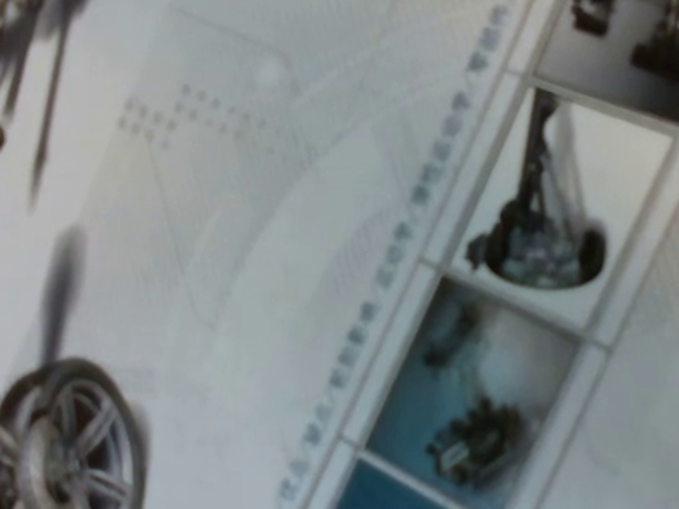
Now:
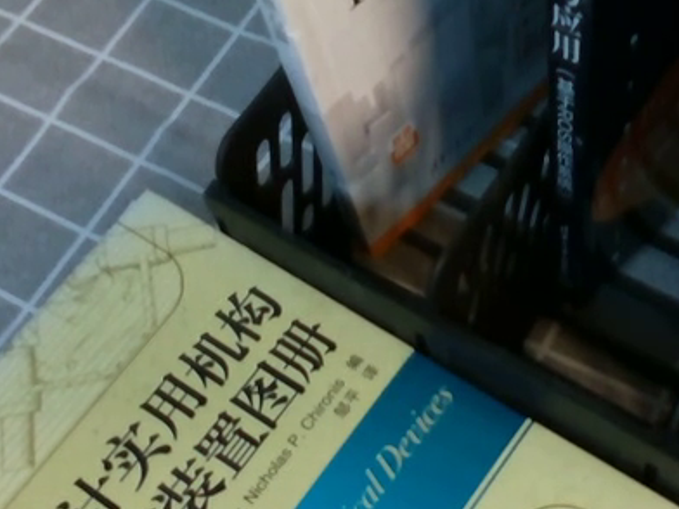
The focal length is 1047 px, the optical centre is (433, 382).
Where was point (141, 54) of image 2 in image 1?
out of view
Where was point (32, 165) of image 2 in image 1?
out of view
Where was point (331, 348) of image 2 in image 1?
out of view
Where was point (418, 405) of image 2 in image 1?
out of view
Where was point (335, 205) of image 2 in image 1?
out of view
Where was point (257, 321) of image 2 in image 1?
out of view
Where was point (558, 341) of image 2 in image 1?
out of view
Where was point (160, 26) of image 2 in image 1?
out of view
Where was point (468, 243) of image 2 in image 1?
out of view
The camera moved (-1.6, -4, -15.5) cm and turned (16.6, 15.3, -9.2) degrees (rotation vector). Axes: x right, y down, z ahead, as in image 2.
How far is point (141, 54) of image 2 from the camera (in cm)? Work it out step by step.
Same point in image 1: out of view, so can't triangulate
Depth: about 47.4 cm
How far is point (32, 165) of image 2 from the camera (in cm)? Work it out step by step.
Same point in image 1: out of view, so can't triangulate
Depth: about 45.8 cm
